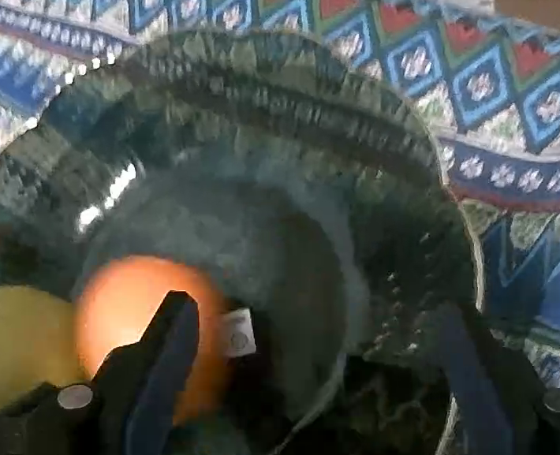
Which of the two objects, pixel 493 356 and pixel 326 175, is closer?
pixel 493 356

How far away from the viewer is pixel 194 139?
0.817 feet

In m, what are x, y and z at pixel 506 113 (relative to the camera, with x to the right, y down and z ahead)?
(0.105, -0.052, 0.204)

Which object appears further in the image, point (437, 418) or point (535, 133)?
point (535, 133)

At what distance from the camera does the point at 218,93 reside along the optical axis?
24.9 centimetres

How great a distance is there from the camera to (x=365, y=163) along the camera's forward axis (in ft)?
0.681

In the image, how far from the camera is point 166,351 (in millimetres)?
96

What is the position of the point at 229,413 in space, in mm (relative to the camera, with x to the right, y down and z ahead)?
(-22, 81, 200)

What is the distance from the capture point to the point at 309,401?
191mm

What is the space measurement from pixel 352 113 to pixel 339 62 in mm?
25

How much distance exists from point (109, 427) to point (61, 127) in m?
0.203

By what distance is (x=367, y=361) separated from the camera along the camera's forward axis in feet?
0.616

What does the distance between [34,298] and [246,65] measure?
0.147m

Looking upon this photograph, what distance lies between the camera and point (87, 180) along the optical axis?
25.6cm

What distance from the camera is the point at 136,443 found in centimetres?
7.5

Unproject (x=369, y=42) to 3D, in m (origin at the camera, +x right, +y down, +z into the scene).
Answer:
(0.045, -0.093, 0.230)

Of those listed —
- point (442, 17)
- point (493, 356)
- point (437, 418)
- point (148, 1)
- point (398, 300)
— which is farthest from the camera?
point (148, 1)

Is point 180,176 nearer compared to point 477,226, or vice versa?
point 477,226

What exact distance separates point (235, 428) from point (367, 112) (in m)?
0.144

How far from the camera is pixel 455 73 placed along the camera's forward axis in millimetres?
214

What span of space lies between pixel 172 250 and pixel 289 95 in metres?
0.096

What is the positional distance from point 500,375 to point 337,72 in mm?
143

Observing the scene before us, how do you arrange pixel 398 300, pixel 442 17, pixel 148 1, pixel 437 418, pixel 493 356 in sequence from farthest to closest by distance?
pixel 148 1, pixel 442 17, pixel 398 300, pixel 437 418, pixel 493 356
